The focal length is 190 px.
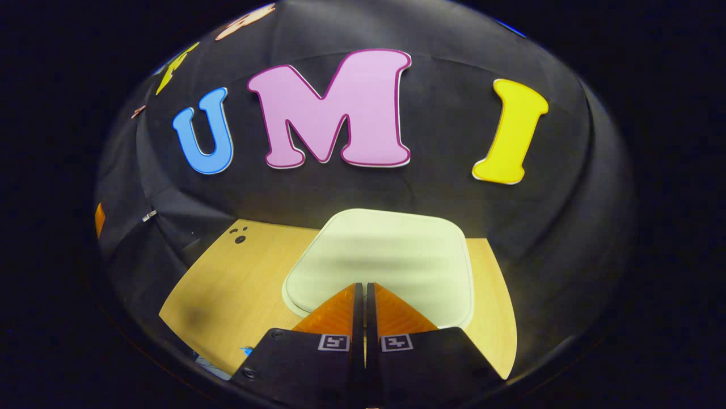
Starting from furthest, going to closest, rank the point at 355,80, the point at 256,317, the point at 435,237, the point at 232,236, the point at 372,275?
the point at 232,236 → the point at 256,317 → the point at 355,80 → the point at 435,237 → the point at 372,275

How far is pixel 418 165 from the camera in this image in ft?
1.228

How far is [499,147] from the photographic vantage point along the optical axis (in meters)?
0.292

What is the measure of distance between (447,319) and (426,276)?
62mm

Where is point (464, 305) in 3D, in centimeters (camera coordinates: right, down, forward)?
(9.6, 10.3, 13.1)

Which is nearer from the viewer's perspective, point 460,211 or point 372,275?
point 372,275

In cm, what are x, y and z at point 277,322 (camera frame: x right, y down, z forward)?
(-22.5, 33.1, 34.7)

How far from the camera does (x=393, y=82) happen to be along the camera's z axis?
0.250m

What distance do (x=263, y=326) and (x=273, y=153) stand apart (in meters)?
0.514

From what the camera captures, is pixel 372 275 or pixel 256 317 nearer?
pixel 372 275

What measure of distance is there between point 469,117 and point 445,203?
9.95 inches

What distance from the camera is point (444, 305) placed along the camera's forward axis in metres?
0.137

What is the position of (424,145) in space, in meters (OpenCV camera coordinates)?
(0.125, -0.150, 0.338)

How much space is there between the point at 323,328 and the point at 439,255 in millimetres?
169

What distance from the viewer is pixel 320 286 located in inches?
6.64

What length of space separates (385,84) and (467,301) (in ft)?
1.269

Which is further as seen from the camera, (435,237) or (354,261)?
(435,237)

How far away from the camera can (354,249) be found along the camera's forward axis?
8.91 inches

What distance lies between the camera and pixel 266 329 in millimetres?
321

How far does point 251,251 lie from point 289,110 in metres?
0.569

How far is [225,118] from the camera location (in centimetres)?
31.3

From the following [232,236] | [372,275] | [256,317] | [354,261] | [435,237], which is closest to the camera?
[372,275]

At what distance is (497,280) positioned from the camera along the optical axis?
390mm
